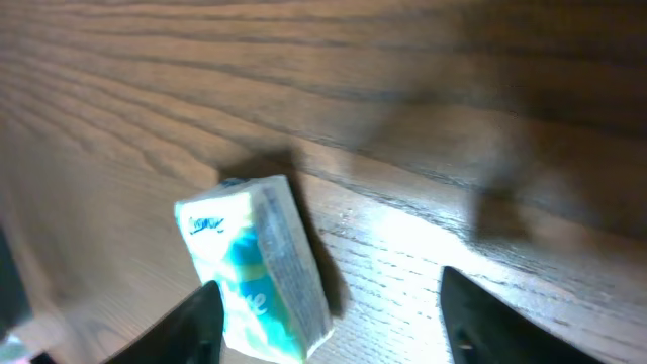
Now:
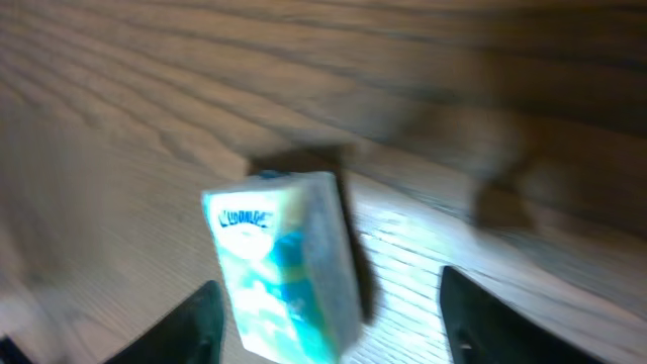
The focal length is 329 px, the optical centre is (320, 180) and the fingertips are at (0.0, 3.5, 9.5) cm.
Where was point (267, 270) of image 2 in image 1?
[229, 270]
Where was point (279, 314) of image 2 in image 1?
[244, 311]
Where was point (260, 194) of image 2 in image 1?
[217, 201]
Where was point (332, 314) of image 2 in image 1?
[294, 308]
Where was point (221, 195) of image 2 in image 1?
[188, 204]
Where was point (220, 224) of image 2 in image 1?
[189, 231]
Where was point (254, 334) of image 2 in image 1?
[230, 331]
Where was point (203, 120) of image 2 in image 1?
[177, 137]
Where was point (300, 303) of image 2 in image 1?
[262, 299]
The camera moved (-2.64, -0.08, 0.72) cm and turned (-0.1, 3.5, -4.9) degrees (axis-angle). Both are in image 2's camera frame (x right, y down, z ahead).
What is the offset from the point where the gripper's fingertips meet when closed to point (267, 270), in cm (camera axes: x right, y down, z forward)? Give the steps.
In image 1: (229, 270)
Lens distortion: small
With the camera's turn undone = (229, 270) rotated by (0.1, -3.5, 4.9) degrees = (199, 262)
Disparity in x = 199 − 267 = -68 px
Pixels from centre = 199 − 320 = -121 px
Depth = (focal length × move right − pixels from centre × move ahead) / disparity = (329 × (-2.64) − (-121) × 0.72) / (-68) = (-868.56 − (-87.12)) / (-68) = -781.44 / (-68) = 11.5 cm
Right of the camera = (x − centre x) × depth / focal length = (267 − 320) × 11.5 / 329 = -1.9 cm
Down from the camera = (y − centre y) × depth / focal length = (270 − 180) × 11.5 / 329 = 3.1 cm
From the fingertips = (right, down, depth) − fingertips = (-1.9, 3.1, 11.5) − (0.0, 3.5, 9.5) = (-1.9, -0.4, 2.0) cm
If I closed now, would that point be between the fingertips? no
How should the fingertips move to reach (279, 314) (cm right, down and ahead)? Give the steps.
In image 1: (244, 311)
Lens distortion: small
With the camera's turn undone = (244, 311) rotated by (0.1, -3.5, 4.9) degrees = (211, 305)
Disparity in x = 211 − 279 = -68 px
Pixels from centre = 211 − 320 = -109 px
Depth = (focal length × move right − pixels from centre × move ahead) / disparity = (329 × (-2.64) − (-109) × 0.72) / (-68) = (-868.56 − (-78.48)) / (-68) = -790.08 / (-68) = 11.6 cm
Right of the camera = (x − centre x) × depth / focal length = (279 − 320) × 11.6 / 329 = -1.4 cm
Down from the camera = (y − centre y) × depth / focal length = (314 − 180) × 11.6 / 329 = 4.7 cm
From the fingertips = (right, down, depth) − fingertips = (-1.4, 4.7, 11.6) − (0.0, 3.5, 9.5) = (-1.4, 1.2, 2.1) cm
If I closed now, would that point be between the fingertips? no
